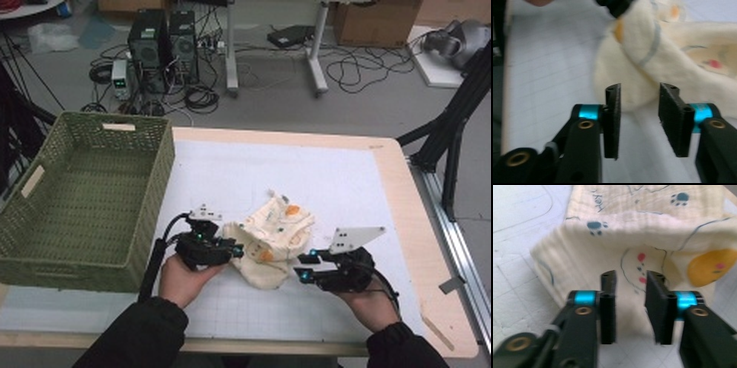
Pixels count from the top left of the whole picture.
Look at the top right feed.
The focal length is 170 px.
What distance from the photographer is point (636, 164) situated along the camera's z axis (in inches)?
5.26

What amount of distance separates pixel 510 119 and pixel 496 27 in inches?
7.29

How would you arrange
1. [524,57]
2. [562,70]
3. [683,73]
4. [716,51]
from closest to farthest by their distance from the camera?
[683,73], [716,51], [562,70], [524,57]

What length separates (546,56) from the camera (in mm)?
225

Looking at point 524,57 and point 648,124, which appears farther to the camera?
point 524,57

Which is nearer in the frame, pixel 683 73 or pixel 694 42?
pixel 683 73

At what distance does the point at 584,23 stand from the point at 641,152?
0.211 m

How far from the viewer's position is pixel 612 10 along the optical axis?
17.6 cm

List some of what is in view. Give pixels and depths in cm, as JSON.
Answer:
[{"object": "cloth", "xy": [674, 65], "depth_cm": 13.7}]

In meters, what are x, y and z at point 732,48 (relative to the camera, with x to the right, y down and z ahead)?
(0.121, -0.044, 0.164)

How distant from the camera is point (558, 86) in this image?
19.3cm

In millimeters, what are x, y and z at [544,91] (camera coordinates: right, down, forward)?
(-80, 0, 192)

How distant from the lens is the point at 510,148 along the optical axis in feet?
0.515

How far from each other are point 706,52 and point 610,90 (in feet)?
0.439

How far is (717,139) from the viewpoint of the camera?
0.187 ft

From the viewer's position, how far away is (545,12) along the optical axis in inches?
11.60

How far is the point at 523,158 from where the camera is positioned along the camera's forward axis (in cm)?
5.5
